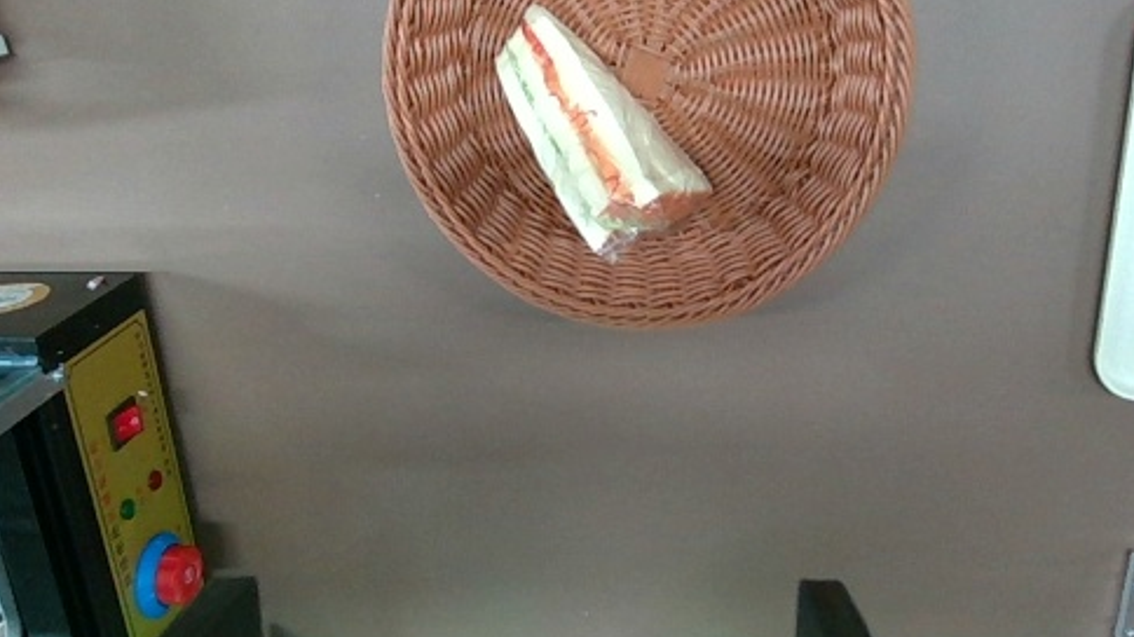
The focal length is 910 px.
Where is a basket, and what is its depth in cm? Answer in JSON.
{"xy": [786, 10], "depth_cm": 52.7}
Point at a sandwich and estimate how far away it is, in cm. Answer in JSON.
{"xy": [598, 134], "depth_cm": 47.5}
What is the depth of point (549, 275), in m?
0.568
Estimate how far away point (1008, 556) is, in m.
0.667
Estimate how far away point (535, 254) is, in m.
0.572
